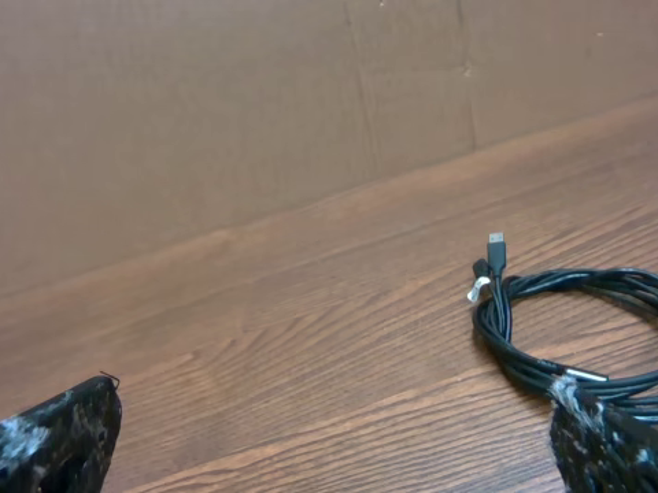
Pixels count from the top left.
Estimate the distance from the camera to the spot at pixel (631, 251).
36.5 centimetres or so.

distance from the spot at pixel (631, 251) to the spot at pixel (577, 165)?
Approximately 18.9 centimetres.

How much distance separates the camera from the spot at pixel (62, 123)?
The camera is 53.8 centimetres from the spot at pixel (62, 123).

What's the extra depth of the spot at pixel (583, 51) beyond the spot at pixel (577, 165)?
My estimate is 8.6 centimetres.

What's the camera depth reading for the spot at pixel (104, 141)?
It's 55.5 centimetres away.

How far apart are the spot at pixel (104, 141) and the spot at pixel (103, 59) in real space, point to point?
They're about 9.6 centimetres apart.

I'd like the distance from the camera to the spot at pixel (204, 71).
Around 53.9 centimetres.

